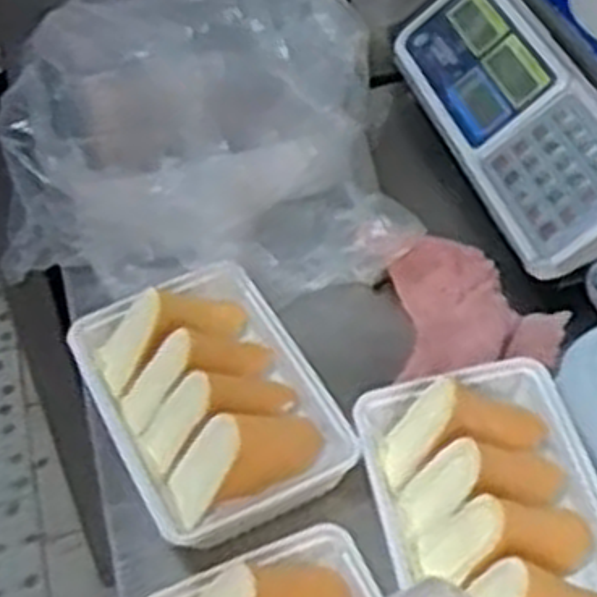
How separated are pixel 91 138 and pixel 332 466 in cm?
30.0

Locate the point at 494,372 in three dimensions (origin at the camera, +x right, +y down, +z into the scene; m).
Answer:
(0.127, 0.048, 0.784)

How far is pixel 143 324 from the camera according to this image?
827mm

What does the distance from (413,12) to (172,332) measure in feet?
1.32

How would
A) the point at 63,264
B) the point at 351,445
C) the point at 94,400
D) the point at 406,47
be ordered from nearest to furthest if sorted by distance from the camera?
the point at 351,445, the point at 94,400, the point at 63,264, the point at 406,47

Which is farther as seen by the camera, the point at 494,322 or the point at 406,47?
the point at 406,47

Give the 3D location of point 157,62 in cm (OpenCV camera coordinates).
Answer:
(-9.9, -16.5, 84.3)

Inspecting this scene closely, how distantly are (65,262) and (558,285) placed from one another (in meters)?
0.37

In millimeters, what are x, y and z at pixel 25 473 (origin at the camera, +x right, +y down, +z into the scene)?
(-371, 235, 1742)

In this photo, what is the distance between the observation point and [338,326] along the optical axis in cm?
89.0

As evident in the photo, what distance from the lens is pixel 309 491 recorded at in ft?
2.45

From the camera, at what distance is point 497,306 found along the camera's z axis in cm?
84.4

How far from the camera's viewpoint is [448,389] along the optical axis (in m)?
0.74

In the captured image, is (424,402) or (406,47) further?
(406,47)

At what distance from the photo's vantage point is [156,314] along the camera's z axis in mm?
826

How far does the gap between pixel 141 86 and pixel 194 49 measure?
0.05m

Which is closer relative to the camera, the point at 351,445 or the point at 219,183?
the point at 351,445

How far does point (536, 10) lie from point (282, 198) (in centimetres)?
26.4

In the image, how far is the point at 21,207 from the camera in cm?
96.0

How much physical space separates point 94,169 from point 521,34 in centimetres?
35.0

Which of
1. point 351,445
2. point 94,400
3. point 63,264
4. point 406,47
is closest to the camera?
point 351,445

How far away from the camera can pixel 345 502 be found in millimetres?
765

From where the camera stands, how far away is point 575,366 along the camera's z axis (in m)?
0.78
